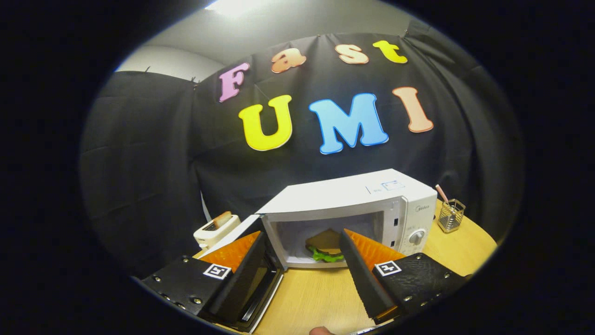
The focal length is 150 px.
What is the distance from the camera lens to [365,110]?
24.56 inches

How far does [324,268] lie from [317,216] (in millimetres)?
224

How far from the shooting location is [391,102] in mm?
575

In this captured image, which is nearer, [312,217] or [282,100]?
[312,217]

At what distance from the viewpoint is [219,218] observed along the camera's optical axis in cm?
48.3

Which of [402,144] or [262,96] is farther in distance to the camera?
[262,96]

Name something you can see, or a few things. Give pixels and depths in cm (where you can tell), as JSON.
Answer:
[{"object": "open door", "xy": [260, 293]}, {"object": "white microwave", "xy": [372, 204], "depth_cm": 24.9}, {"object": "wooden table", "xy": [316, 293]}, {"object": "toaster", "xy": [215, 230], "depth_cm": 41.0}, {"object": "sandwich", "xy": [326, 244]}, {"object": "wire holder", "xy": [451, 217]}]

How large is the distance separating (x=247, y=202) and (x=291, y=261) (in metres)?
0.568

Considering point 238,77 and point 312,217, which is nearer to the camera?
point 312,217

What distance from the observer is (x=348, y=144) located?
674 mm

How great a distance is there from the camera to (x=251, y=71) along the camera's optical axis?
2.437 ft

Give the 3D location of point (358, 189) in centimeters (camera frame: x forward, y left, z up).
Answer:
(33.9, -13.2, -4.3)

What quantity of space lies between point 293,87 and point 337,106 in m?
0.276

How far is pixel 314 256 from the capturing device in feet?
1.109

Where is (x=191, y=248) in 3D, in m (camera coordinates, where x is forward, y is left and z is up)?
(0.671, 0.712, -0.554)

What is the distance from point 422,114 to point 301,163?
705mm

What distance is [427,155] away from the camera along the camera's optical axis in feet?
1.823

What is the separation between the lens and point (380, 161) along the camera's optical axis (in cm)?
64.6
